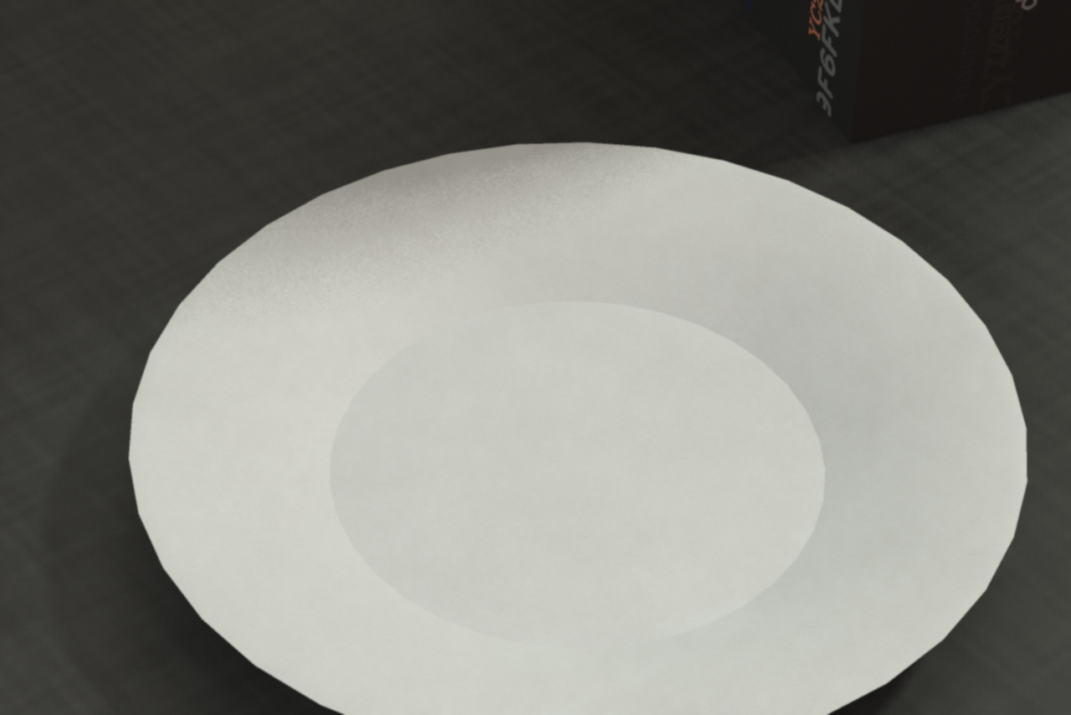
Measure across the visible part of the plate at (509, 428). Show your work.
Actual size ≈ 16.3 cm
Edge pixels: (131, 428), (1025, 428)
Size in pixels = 1025 - 131 = 894 px
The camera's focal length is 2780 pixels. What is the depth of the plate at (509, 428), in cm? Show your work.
Distance = focal length × actual size / size in pixels = 2780 × 16.3 / 894 = 50.7 cm
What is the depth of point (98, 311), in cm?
55.6
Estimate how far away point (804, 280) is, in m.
0.546
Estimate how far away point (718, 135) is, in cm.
60.0
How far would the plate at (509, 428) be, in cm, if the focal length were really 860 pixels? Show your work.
Distance = focal length × actual size / size in pixels = 860 × 16.3 / 894 = 15.7 cm
